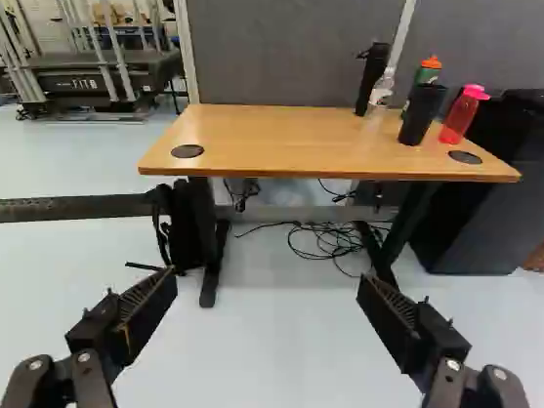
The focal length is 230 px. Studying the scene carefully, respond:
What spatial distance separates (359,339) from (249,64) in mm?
1230

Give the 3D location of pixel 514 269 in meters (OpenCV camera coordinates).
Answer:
(1.247, 0.339, 1.172)

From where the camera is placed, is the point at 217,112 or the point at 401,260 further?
the point at 401,260

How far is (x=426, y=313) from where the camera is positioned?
125mm

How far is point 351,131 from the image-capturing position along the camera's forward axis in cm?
85.0

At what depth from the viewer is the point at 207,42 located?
0.977 m

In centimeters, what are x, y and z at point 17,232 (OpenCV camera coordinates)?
(-155.7, 17.3, 133.7)

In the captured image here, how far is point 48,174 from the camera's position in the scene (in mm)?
1850

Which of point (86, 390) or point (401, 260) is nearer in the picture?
point (86, 390)

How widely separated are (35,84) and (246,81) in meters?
3.033

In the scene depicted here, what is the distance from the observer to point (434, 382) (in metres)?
0.091

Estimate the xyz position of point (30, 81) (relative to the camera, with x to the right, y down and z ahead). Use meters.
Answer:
(-2.651, -1.349, 2.517)

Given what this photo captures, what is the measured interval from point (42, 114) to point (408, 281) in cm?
413.4

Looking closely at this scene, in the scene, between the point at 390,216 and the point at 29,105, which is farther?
the point at 29,105

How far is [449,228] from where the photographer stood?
42.57 inches

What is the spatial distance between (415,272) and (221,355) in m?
1.022

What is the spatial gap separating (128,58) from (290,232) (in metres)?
2.809

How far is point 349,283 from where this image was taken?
44.51 inches

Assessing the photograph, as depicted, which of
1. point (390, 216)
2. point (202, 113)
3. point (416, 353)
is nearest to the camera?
point (416, 353)

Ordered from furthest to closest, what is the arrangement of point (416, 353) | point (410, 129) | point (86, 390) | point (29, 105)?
point (29, 105) → point (410, 129) → point (416, 353) → point (86, 390)

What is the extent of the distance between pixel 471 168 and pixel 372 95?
1.202 ft

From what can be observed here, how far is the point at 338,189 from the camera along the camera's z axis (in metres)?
1.479

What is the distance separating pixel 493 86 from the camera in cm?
108.5
